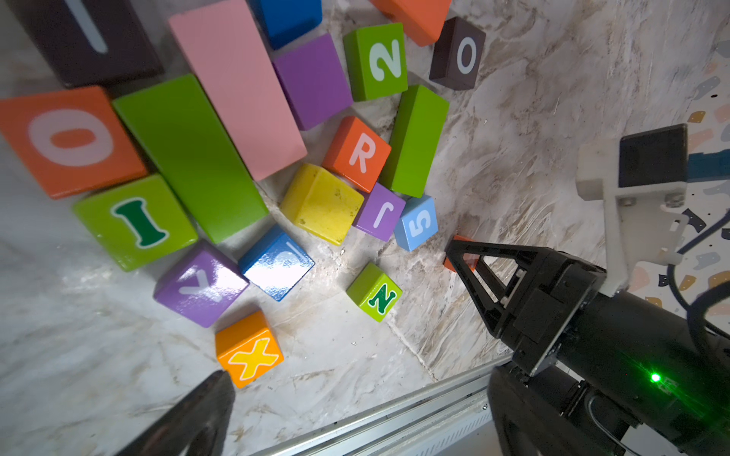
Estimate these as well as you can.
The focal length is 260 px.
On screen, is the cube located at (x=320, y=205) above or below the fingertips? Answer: In the image, the cube located at (x=320, y=205) is above the fingertips.
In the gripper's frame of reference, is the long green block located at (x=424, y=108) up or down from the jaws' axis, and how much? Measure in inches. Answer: You'd move 3.3 in up.
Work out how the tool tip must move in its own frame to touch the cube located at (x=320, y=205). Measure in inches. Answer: You'd move 0.8 in left, 1.8 in up and 2.2 in forward.
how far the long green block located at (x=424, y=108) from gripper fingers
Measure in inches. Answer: Close to 5.6 in.
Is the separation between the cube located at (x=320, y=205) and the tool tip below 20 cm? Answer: Yes.
